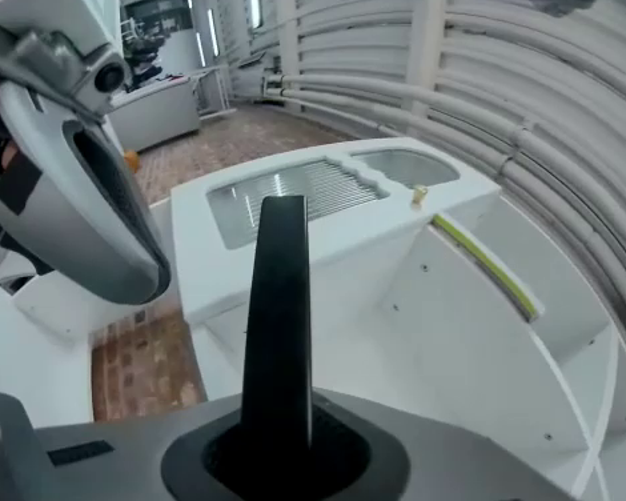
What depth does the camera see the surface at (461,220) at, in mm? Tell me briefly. About 356mm from the camera.
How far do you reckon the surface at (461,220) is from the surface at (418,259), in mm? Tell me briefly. It's about 153mm.
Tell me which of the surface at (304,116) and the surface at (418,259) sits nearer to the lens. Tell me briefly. Going with the surface at (418,259).
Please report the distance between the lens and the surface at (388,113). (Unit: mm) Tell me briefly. 1221mm, roughly.
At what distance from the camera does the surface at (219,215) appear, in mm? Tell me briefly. Roughly 273mm.
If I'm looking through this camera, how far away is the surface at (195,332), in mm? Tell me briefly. Looks like 157mm.
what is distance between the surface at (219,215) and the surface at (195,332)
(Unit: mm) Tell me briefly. That's roughly 174mm.
